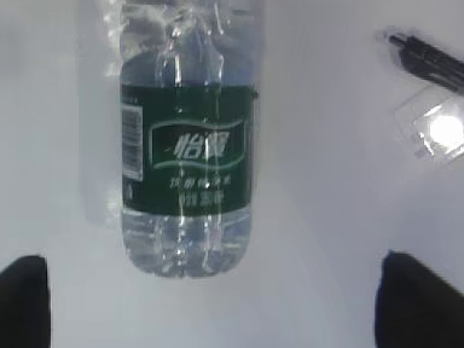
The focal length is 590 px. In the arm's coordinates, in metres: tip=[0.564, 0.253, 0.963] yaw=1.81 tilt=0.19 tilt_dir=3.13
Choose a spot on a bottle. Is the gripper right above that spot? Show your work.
Bottle: pixel (190, 10)
Spot straight below the gripper: (194, 162)
Offset right in the picture ≈ -0.002 m
Offset up in the picture ≈ 0.061 m
Picture right, in the arm's axes = (cos(yaw), sin(yaw)) = (cos(1.81), sin(1.81)) = (-0.237, 0.972)
Picture up, in the arm's axes = (-sin(yaw), cos(yaw)) = (-0.972, -0.237)
Move = offset right × picture right + offset up × picture up = -0.002 × (-0.237, 0.972) + 0.061 × (-0.972, -0.237) = (-0.059, -0.016) m
Goal = tip + move = (0.564, 0.253) + (-0.059, -0.016) = (0.505, 0.237) m
Length of the move = √((-0.059)² + (-0.016)²) = 0.061 m
Lined up (within 0.02 m)? 0.061 ≥ 0.02, so no
